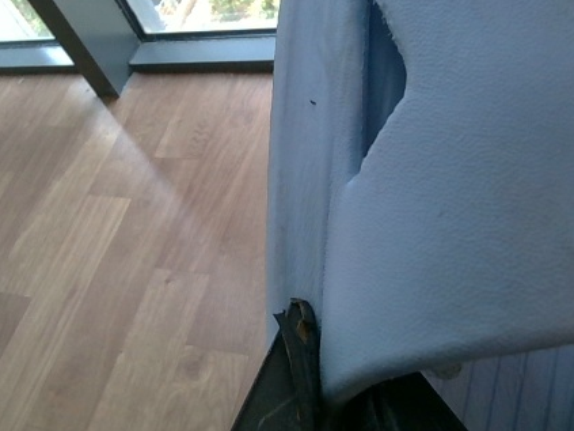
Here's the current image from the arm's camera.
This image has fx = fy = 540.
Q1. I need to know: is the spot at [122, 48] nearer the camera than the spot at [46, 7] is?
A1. no

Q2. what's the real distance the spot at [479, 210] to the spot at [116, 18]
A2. 1345 mm

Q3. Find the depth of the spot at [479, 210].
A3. 65 mm

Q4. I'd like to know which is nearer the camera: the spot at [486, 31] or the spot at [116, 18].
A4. the spot at [486, 31]

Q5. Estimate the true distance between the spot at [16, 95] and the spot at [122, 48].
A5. 298 mm

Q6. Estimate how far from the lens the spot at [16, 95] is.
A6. 1316 mm

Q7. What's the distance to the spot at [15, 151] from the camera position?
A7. 1184 mm

